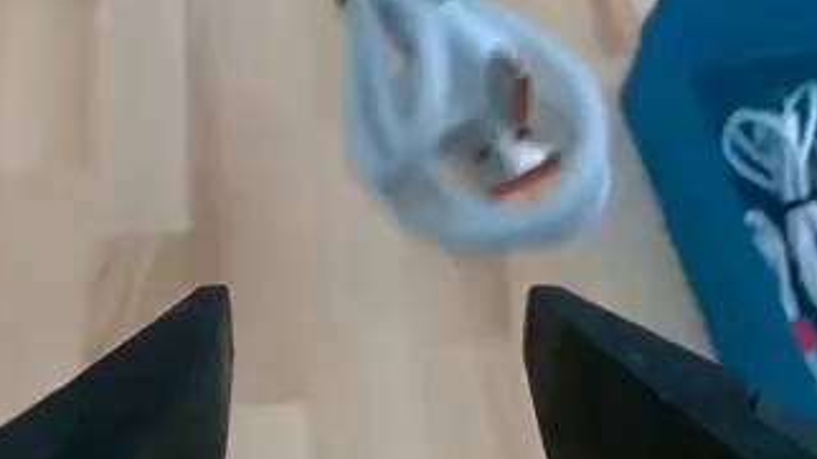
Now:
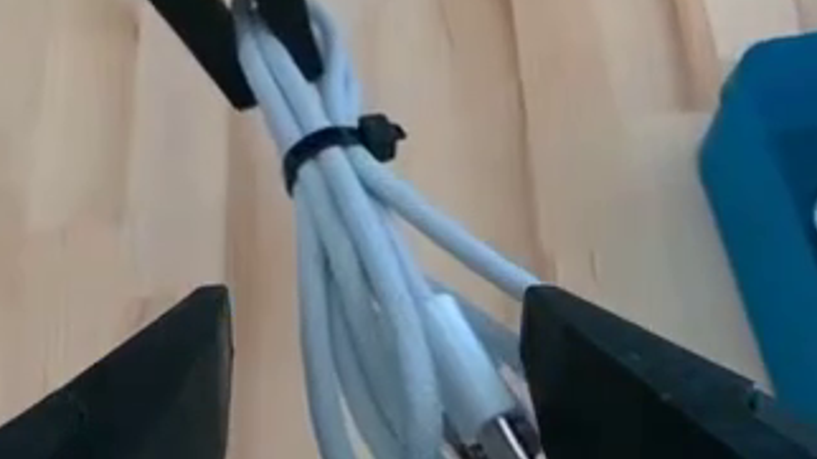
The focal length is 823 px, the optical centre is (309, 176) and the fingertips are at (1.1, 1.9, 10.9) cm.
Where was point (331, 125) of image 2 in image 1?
out of view
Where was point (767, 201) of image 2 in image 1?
[684, 128]
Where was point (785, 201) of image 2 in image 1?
[700, 126]
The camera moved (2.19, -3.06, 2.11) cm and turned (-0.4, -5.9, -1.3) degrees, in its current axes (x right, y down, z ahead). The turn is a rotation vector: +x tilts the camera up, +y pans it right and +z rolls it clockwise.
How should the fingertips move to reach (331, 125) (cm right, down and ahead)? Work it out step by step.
Match in image 1: out of view, so can't triangulate
Depth by eye ≈ 13.8 cm
Right of the camera = (x − centre x) × depth / focal length = (331 − 309) × 13.8 / 823 = 0.4 cm
Down from the camera = (y − centre y) × depth / focal length = (125 − 176) × 13.8 / 823 = -0.9 cm
From the fingertips = (right, down, depth) − fingertips = (0.4, -0.9, 13.8) − (1.1, 1.9, 10.9) = (-0.7, -2.8, 2.9) cm
Between the fingers? no
